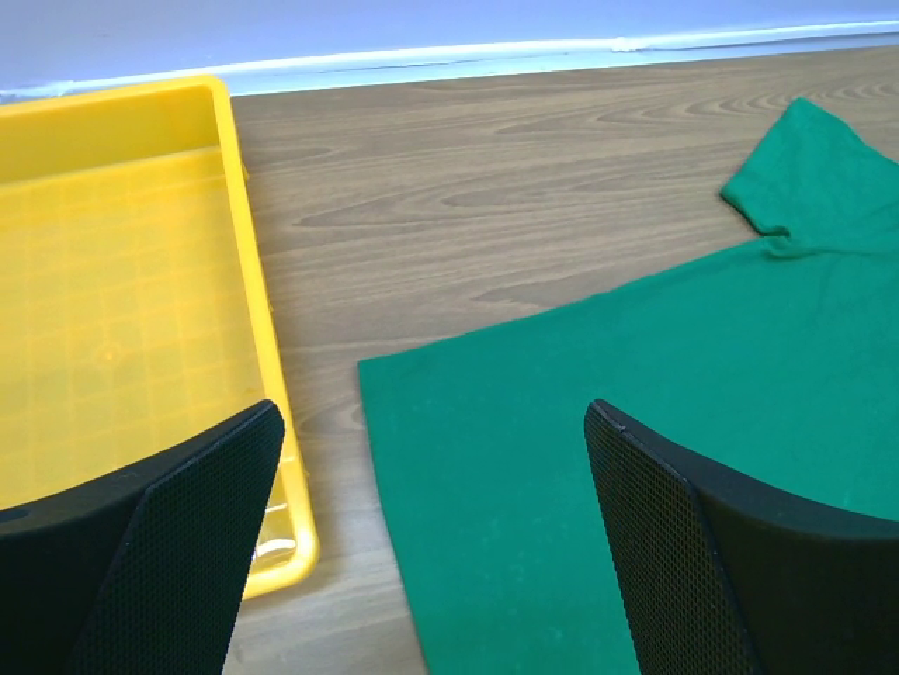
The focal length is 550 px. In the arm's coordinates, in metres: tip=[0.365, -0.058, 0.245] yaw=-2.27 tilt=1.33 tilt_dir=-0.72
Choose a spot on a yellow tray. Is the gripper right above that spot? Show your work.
Yellow tray: at (138, 333)
Where the gripper would land: (421, 522)
Error right in the image ≈ -0.205 m
Error up in the image ≈ 0.128 m
Image right, in the arm's axes = (cos(yaw), sin(yaw)) = (cos(-2.27), sin(-2.27)) = (-0.644, -0.765)
Image up, in the arm's axes = (-sin(yaw), cos(yaw)) = (0.765, -0.644)
Move = error right × image right + error up × image up = -0.205 × (-0.644, -0.765) + 0.128 × (0.765, -0.644) = (0.230, 0.074) m
Target = tip + move = (0.365, -0.058) + (0.230, 0.074) = (0.595, 0.016) m
Length of the move = √(0.230² + 0.074²) = 0.242 m
Lined up (within 0.02 m)? 0.242 ≥ 0.02, so no
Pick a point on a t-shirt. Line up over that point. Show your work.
T-shirt: at (753, 352)
Where the gripper would land: (421, 522)
Error right in the image ≈ 0.254 m
Error up in the image ≈ 0.125 m
Image right, in the arm's axes = (cos(yaw), sin(yaw)) = (cos(-2.27), sin(-2.27)) = (-0.644, -0.765)
Image up, in the arm's axes = (-sin(yaw), cos(yaw)) = (0.765, -0.644)
Move = error right × image right + error up × image up = 0.254 × (-0.644, -0.765) + 0.125 × (0.765, -0.644) = (-0.068, -0.275) m
Target = tip + move = (0.365, -0.058) + (-0.068, -0.275) = (0.297, -0.333) m
Length of the move = √((-0.068)² + (-0.275)²) = 0.283 m
Lined up already (within 0.02 m)? 0.283 ≥ 0.02, so no
